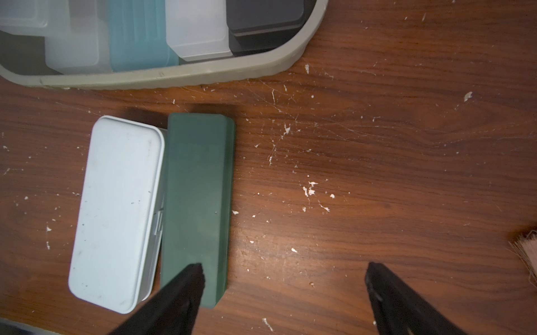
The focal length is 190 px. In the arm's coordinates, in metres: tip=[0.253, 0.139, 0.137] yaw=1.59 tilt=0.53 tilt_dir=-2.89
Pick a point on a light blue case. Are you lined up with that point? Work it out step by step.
Light blue case: pixel (119, 208)
Spot straight below the gripper: (290, 220)
Error right in the image ~ -0.191 m
Error up in the image ~ 0.012 m
Image right, in the arm's axes = (cos(yaw), sin(yaw)) = (cos(1.59), sin(1.59)) = (-0.019, 1.000)
Image up, in the arm's axes = (-sin(yaw), cos(yaw)) = (-1.000, -0.019)
Move = error right * image right + error up * image up = -0.191 * (-0.019, 1.000) + 0.012 * (-1.000, -0.019) = (-0.008, -0.191) m
Target = tip + move = (0.253, 0.139) + (-0.008, -0.191) = (0.245, -0.052) m
Length of the move = sqrt((-0.008)**2 + (-0.191)**2) = 0.191 m
Lined up (within 0.02 m)? 0.191 >= 0.02, so no
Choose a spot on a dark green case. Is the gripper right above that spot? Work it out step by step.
Dark green case: pixel (197, 196)
Spot straight below the gripper: (290, 220)
Error right in the image ~ -0.100 m
Error up in the image ~ 0.027 m
Image right, in the arm's axes = (cos(yaw), sin(yaw)) = (cos(1.59), sin(1.59)) = (-0.019, 1.000)
Image up, in the arm's axes = (-sin(yaw), cos(yaw)) = (-1.000, -0.019)
Move = error right * image right + error up * image up = -0.100 * (-0.019, 1.000) + 0.027 * (-1.000, -0.019) = (-0.025, -0.101) m
Target = tip + move = (0.253, 0.139) + (-0.025, -0.101) = (0.228, 0.038) m
Length of the move = sqrt((-0.025)**2 + (-0.101)**2) = 0.104 m
Lined up (within 0.02 m)? 0.104 >= 0.02, so no
